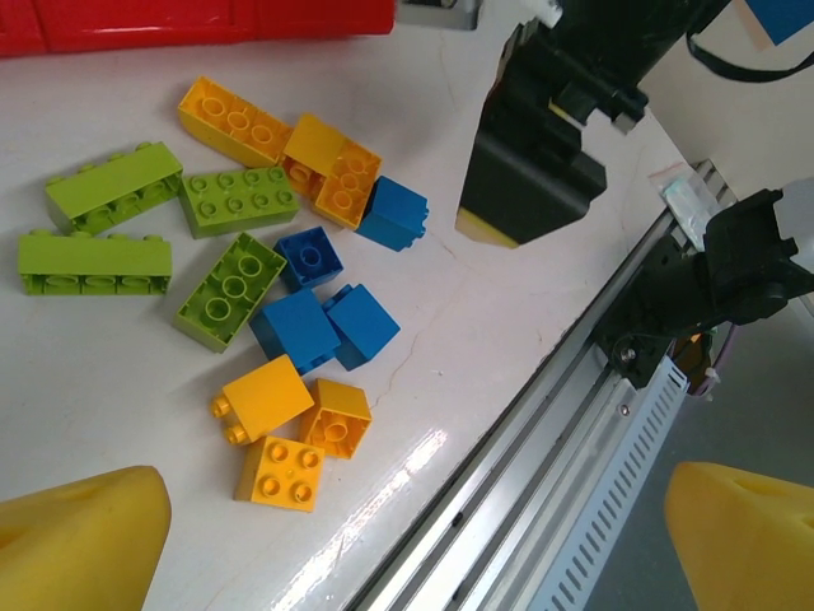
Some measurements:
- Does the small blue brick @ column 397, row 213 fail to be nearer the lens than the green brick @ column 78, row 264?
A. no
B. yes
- B. yes
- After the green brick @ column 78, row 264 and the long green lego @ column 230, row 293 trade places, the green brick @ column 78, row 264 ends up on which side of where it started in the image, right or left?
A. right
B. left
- A. right
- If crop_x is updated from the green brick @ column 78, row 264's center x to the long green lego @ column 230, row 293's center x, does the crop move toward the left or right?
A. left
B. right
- B. right
